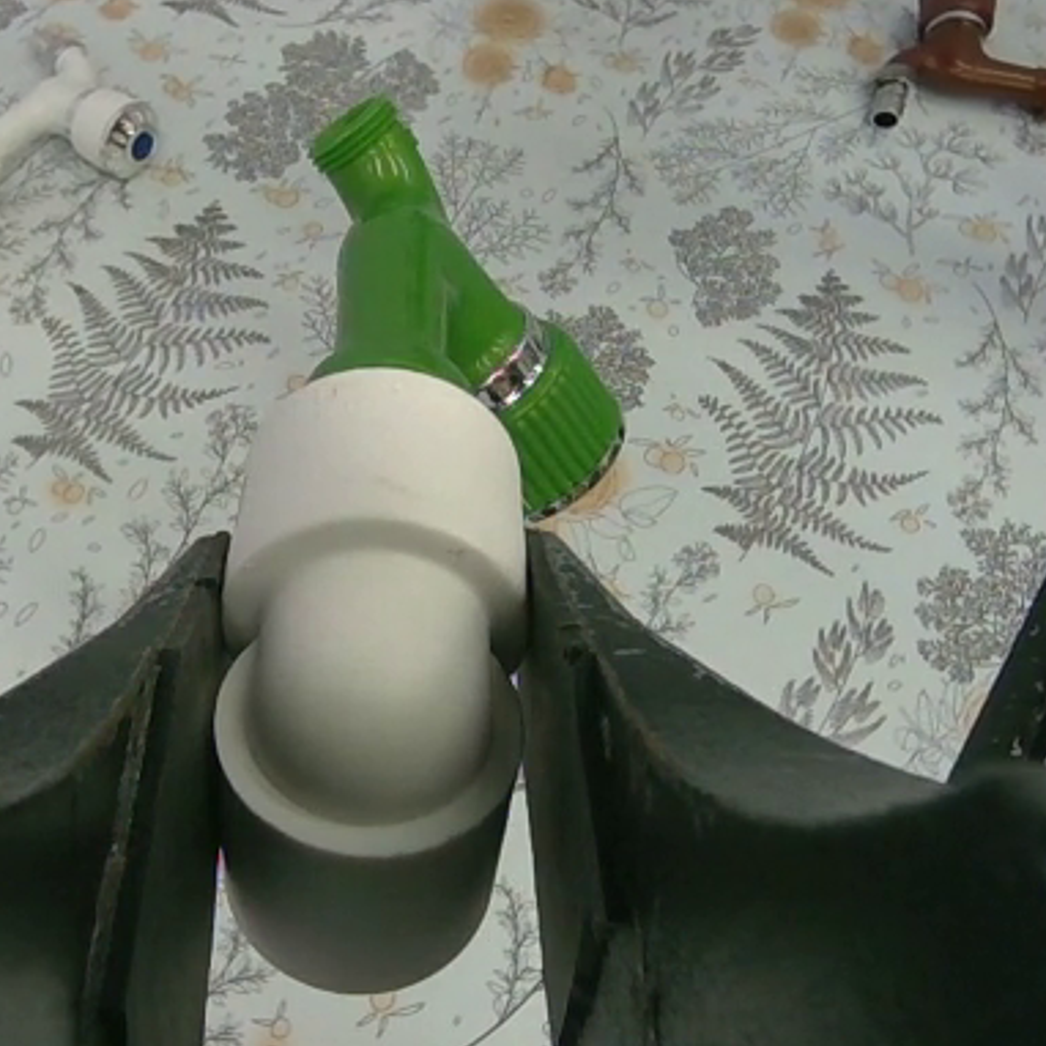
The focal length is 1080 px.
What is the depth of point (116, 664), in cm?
9.8
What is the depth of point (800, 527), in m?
0.443
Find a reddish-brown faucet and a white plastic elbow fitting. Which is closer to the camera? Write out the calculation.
Reddish-brown faucet: at (957, 9), depth ≈ 56.2 cm
White plastic elbow fitting: at (376, 557), depth ≈ 11.7 cm
Depths: 11.7 < 56.2
Closer: white plastic elbow fitting
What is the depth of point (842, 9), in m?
0.606
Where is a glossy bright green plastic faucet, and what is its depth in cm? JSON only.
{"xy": [420, 310], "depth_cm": 17.1}
